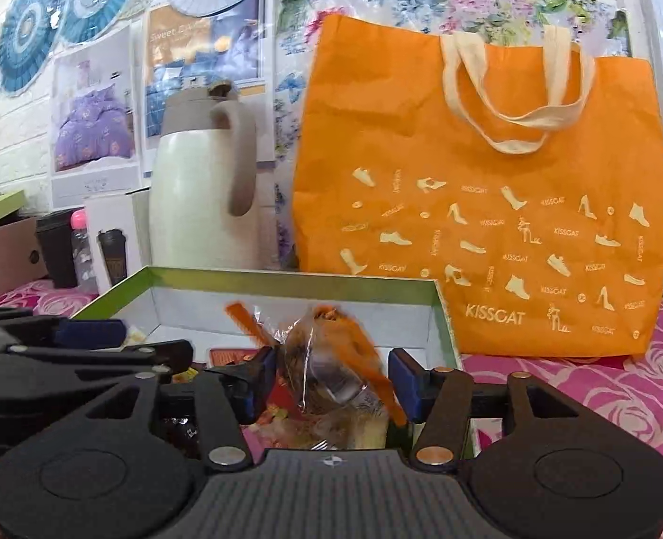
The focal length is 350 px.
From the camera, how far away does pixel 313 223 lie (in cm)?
33.4

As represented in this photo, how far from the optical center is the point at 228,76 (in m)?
0.387

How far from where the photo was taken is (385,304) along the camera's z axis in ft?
0.957

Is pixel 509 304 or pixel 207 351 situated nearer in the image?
pixel 509 304

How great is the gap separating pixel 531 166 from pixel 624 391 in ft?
0.714

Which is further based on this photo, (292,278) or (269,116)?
(269,116)

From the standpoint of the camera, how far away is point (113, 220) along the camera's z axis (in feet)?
1.236

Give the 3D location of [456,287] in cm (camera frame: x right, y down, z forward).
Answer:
(10.7, 1.6, 29.2)

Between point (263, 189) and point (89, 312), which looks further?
point (263, 189)

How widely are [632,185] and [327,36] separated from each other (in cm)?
32.5

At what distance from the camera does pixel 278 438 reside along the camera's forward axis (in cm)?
15.7

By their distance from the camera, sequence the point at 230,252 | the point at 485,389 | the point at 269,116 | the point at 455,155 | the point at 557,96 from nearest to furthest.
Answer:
the point at 485,389
the point at 557,96
the point at 455,155
the point at 230,252
the point at 269,116

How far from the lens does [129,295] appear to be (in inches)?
11.52

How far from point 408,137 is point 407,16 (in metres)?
0.164

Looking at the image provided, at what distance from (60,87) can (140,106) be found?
0.210 m

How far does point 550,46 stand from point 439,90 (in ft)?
0.406

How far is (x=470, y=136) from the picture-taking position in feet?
0.968

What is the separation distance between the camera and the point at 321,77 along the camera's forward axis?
31.0cm

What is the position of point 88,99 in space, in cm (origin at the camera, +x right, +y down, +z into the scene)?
(-38.9, -27.1, 41.8)

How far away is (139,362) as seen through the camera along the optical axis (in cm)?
12.6

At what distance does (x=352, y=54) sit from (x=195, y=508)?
361 mm

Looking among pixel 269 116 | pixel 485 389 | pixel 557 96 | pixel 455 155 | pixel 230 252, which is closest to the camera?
pixel 485 389

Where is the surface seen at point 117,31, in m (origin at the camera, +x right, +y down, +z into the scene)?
(-0.331, -0.365, 0.376)
